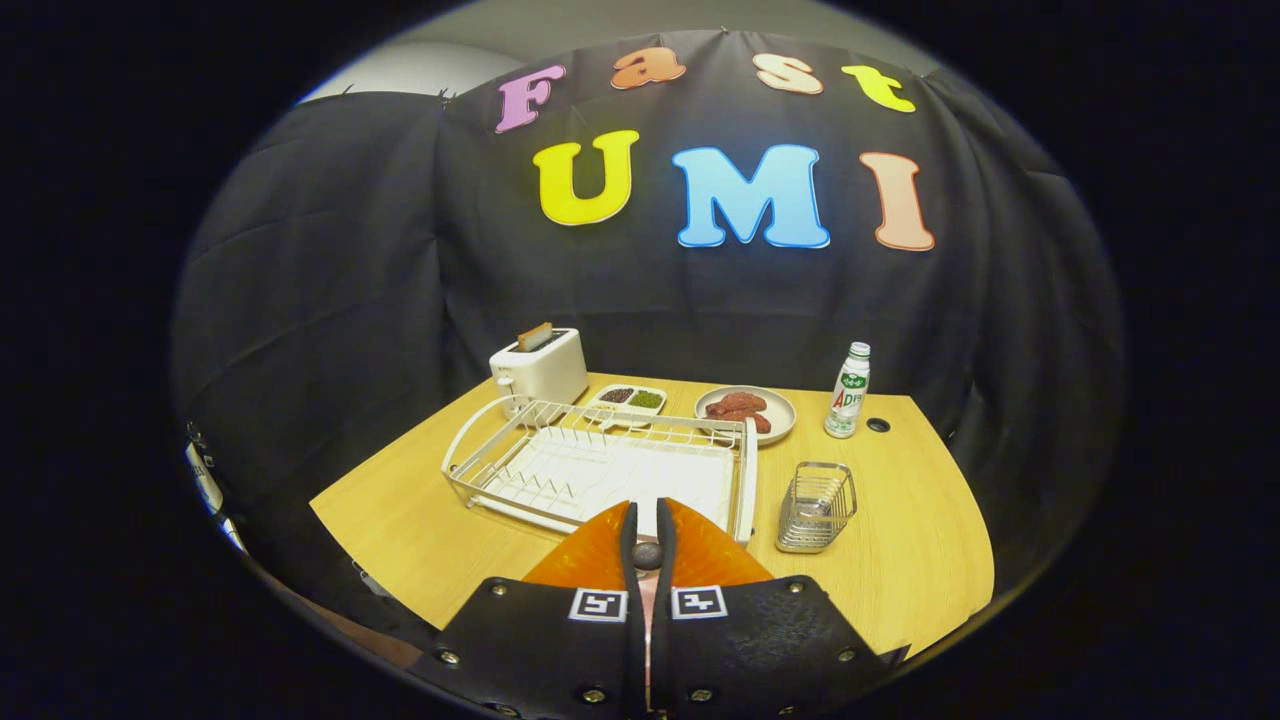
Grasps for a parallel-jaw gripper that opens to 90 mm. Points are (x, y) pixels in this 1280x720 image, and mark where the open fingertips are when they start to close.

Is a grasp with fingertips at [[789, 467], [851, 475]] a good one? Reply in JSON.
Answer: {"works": false, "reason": "slips"}

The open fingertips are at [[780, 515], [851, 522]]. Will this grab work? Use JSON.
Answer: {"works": true}

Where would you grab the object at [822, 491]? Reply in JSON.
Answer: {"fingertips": [[780, 503], [849, 507]]}

